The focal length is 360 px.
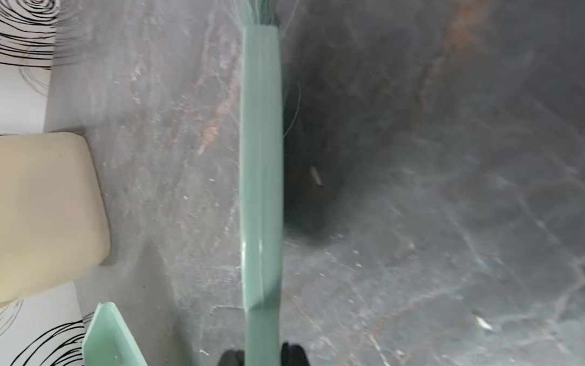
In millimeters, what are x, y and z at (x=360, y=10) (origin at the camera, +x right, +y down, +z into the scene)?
(25, -63, 139)

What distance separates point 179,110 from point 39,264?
28.1 centimetres

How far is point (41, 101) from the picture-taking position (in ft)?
2.42

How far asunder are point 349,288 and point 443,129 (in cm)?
8.0

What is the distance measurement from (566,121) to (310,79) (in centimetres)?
9.4

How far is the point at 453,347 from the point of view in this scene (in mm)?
140

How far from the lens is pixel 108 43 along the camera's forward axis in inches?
13.81

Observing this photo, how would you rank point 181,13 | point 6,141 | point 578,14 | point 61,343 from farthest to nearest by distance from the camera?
point 61,343 → point 6,141 → point 181,13 → point 578,14

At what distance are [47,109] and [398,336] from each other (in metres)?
0.75

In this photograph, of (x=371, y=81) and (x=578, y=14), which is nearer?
(x=578, y=14)

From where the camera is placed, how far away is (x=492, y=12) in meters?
0.11

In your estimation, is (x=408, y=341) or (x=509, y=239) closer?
(x=509, y=239)

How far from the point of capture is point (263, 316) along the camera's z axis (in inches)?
3.14

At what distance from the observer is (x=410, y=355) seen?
154mm

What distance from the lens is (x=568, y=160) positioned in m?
0.10

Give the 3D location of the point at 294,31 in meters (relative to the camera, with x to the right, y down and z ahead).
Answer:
(0.000, -0.066, 0.165)

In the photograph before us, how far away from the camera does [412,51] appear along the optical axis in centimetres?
12.8
